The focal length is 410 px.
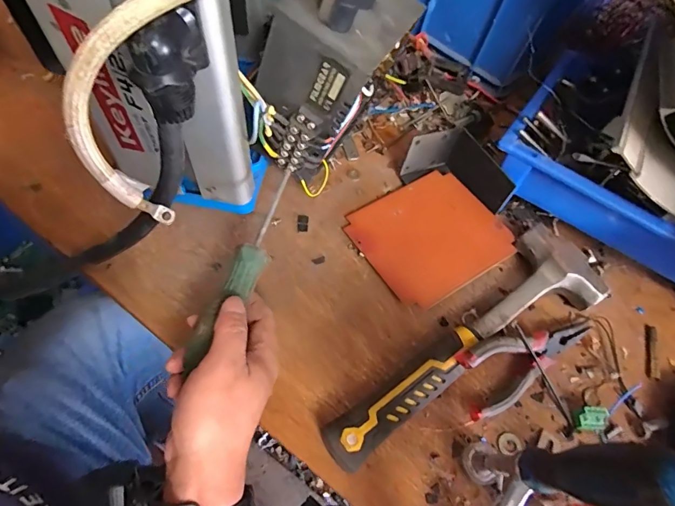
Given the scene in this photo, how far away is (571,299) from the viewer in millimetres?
395

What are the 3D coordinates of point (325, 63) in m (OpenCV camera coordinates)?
(-0.009, -0.144, 0.312)

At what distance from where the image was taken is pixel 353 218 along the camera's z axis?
1.410 feet

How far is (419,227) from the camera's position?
42.9 centimetres

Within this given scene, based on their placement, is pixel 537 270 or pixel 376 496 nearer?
pixel 376 496

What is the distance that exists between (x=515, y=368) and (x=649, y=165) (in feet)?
0.667

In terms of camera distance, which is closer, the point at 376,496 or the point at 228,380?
the point at 228,380

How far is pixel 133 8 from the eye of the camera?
0.679ft

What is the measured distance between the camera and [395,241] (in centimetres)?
41.9

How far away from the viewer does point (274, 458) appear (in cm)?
91.7

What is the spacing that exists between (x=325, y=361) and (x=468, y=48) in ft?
1.472

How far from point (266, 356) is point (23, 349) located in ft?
1.403

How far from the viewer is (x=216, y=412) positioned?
24.1cm

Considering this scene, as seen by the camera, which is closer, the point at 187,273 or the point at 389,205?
the point at 187,273

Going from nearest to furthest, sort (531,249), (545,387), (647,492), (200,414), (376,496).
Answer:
(647,492) < (200,414) < (376,496) < (545,387) < (531,249)

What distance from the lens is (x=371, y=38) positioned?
319mm

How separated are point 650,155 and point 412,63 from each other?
301 mm

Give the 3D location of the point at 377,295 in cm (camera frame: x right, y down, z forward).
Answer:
(3.8, 4.1, 38.9)

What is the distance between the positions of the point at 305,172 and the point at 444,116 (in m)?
0.209

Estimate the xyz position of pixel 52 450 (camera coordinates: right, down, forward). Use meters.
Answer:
(-0.297, 0.206, 0.429)

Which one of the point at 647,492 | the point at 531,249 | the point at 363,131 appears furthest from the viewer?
the point at 363,131

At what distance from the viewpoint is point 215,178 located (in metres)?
0.362

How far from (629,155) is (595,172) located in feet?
0.342
